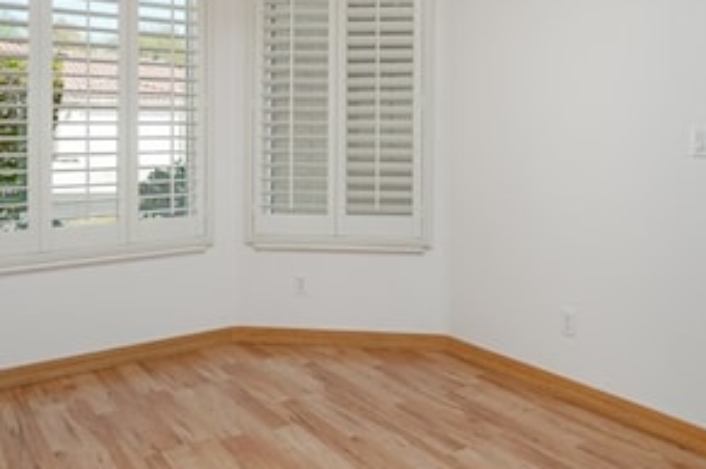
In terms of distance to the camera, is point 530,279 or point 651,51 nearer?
point 651,51

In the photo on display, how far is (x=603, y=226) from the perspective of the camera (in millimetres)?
3257

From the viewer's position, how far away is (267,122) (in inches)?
173

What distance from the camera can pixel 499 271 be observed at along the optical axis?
3.92 m

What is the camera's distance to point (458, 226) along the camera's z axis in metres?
4.19

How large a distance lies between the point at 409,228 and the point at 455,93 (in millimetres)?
857

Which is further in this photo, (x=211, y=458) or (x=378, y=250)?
(x=378, y=250)

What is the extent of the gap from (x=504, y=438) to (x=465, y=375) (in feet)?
2.57

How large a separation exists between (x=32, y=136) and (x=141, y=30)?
31.9 inches

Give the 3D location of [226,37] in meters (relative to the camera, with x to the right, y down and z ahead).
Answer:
(-0.76, -1.21, 4.34)

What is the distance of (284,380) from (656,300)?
1927 millimetres

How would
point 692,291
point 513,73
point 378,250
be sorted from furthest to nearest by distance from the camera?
1. point 378,250
2. point 513,73
3. point 692,291

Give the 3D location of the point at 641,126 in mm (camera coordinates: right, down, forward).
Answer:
(1295, -478, 2998)

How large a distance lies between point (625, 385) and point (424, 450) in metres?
0.97

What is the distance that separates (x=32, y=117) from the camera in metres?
3.85

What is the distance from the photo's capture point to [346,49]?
4.21m

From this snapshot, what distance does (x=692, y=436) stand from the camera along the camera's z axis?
292 centimetres

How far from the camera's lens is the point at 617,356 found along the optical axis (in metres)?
3.25

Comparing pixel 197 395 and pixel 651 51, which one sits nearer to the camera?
pixel 651 51

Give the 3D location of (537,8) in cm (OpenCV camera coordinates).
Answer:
(96, -117, 347)

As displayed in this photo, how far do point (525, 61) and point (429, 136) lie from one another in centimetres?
82

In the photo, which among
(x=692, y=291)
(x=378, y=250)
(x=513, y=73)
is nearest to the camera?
(x=692, y=291)

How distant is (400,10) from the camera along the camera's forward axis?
13.5 feet
